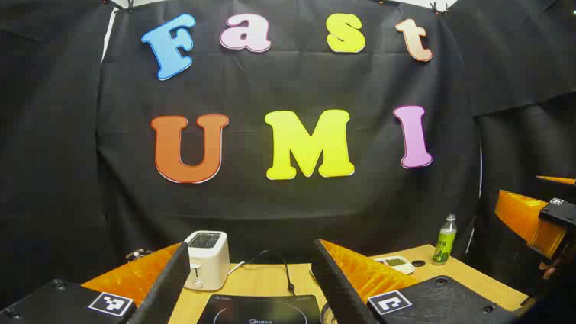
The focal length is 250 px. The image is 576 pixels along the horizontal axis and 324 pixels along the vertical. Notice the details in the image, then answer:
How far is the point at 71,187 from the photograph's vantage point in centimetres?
61.0

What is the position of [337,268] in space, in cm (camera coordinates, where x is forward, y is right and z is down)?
(11.5, 2.7, 6.4)

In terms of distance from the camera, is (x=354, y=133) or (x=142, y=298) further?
(x=354, y=133)

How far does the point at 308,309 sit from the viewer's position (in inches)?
18.96

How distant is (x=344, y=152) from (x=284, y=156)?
0.242 metres

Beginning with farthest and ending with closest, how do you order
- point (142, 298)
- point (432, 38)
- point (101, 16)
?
1. point (432, 38)
2. point (101, 16)
3. point (142, 298)

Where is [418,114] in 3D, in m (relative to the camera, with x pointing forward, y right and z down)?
(0.963, 0.592, -0.220)

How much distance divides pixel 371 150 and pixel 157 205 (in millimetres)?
881

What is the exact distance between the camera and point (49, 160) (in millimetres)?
523

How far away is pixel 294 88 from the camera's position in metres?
0.946

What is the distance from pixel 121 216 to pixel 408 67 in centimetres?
148.2

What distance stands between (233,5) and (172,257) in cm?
121.6

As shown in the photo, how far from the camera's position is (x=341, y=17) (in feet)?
3.227

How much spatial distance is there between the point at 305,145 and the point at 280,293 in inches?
24.15

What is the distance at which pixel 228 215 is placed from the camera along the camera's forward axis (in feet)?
2.887

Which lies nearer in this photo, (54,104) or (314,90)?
(54,104)

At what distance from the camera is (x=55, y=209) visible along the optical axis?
52.8cm

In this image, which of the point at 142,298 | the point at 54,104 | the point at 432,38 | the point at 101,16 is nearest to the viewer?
the point at 142,298

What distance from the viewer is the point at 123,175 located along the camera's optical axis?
0.802m

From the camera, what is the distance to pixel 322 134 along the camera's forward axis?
957 millimetres

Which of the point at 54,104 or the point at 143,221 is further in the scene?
the point at 143,221

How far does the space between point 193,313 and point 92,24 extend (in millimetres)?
1305

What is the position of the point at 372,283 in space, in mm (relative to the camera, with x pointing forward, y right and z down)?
(97, 42, 66)
